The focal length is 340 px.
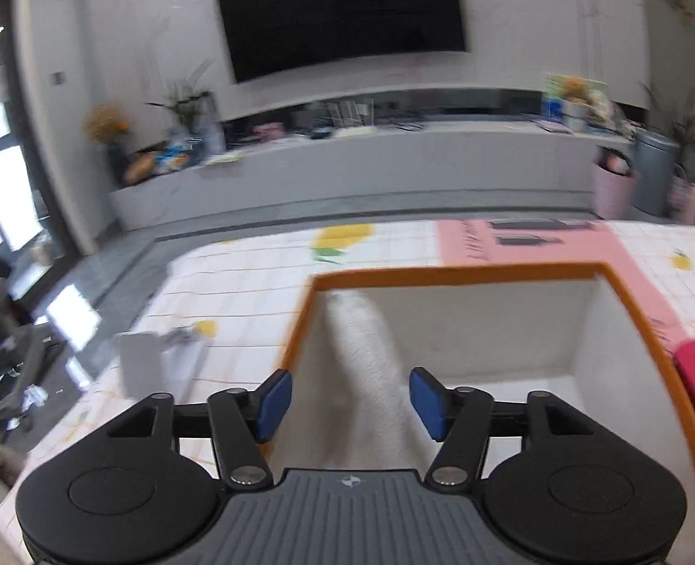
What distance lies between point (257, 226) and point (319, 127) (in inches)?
24.39

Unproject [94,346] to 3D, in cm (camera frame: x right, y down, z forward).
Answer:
(-101.4, 24.8, 108.8)

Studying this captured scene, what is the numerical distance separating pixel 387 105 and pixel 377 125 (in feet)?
0.435

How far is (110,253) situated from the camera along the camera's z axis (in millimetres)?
1777

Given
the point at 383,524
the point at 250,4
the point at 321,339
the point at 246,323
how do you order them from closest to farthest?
the point at 383,524
the point at 321,339
the point at 246,323
the point at 250,4

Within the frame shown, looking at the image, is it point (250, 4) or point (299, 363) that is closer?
point (299, 363)

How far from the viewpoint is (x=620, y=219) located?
113.1 centimetres

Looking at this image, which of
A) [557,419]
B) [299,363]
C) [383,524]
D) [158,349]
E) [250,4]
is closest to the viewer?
[383,524]

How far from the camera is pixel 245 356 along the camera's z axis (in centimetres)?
33.7

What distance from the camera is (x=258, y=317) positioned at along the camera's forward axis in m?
0.385

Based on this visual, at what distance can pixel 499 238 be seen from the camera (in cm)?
43.2

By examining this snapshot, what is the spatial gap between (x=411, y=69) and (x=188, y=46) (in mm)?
1241

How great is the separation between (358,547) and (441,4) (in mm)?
1768

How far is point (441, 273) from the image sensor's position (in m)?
0.215

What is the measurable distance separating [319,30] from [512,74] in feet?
3.198

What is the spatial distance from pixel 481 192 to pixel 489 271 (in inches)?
57.95

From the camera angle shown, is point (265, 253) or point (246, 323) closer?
point (246, 323)

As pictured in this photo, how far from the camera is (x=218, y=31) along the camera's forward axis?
4.575 feet

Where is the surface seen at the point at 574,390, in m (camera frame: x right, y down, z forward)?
(0.183, 0.085, 0.224)

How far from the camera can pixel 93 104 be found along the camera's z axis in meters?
1.643

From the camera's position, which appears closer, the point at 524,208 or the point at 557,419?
the point at 557,419

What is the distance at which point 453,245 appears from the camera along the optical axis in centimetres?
43.6

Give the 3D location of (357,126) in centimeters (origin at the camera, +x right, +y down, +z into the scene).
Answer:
(5.1, -79.9, 163.6)
